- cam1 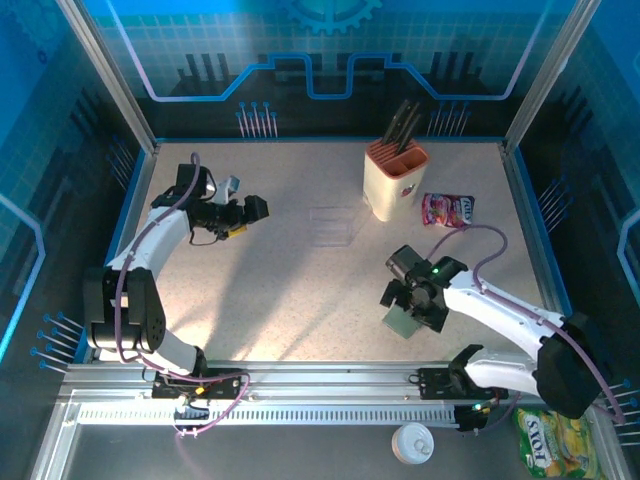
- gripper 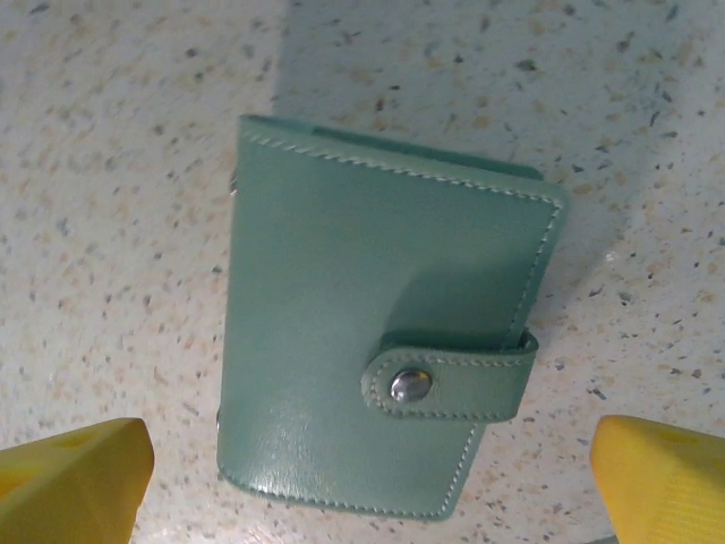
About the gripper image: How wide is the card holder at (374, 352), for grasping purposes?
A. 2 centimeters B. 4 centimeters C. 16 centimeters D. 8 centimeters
D.
